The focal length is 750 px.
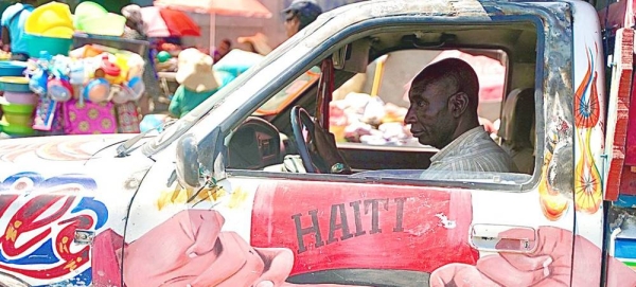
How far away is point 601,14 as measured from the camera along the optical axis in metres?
2.63

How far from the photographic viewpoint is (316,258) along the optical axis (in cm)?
211

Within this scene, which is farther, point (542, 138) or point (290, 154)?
point (290, 154)

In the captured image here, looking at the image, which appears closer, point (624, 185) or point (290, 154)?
point (624, 185)

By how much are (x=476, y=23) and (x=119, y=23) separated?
19.6ft

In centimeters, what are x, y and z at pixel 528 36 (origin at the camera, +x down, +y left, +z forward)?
(-40, -78, 277)

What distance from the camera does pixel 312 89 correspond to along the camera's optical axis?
356 centimetres

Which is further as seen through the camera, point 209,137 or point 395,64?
point 395,64

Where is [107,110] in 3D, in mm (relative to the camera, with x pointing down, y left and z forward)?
(-297, 1903, 6750)

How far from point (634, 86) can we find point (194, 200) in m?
1.26

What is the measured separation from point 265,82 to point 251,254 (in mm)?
514

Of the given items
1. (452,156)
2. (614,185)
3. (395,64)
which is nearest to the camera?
(614,185)

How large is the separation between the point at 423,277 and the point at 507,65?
5.84 ft

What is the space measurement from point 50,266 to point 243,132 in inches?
34.7

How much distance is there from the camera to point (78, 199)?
220 centimetres

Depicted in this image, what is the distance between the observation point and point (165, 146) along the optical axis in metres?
2.29

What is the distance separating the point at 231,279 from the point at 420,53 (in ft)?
7.34

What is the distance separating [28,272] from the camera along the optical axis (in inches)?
86.5

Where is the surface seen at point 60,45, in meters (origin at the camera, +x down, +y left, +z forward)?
(-0.95, 2.48, 7.19)

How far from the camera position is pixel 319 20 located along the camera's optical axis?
7.91ft

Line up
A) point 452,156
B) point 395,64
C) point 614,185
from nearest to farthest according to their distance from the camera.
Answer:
point 614,185 → point 452,156 → point 395,64

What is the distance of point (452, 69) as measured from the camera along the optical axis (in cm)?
286

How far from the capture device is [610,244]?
6.77ft
